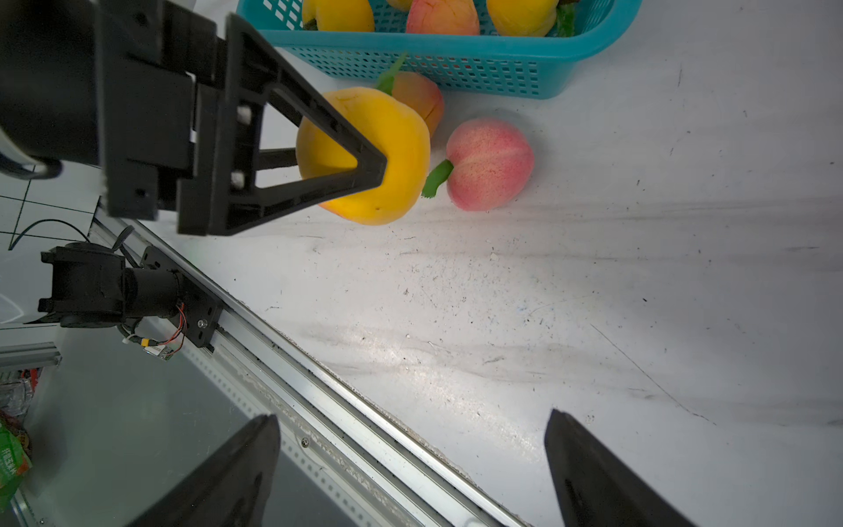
How far does the camera sit from the pink peach @ (487, 150)? -> 23.0 cm
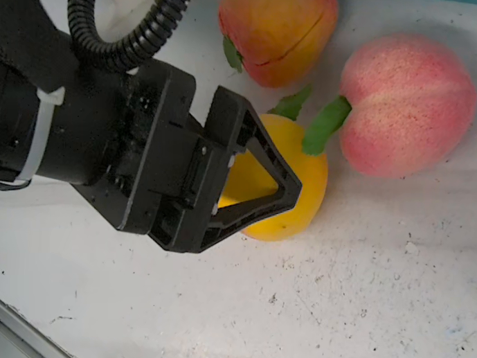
How far does the camera sit from the reddish peach @ (408, 86)? -> 23.4 cm
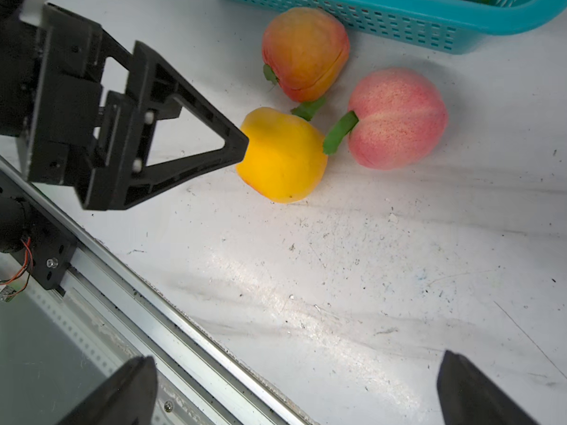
How far does the camera sit from the yellow-orange round toy peach @ (305, 38)? -> 25.4 cm
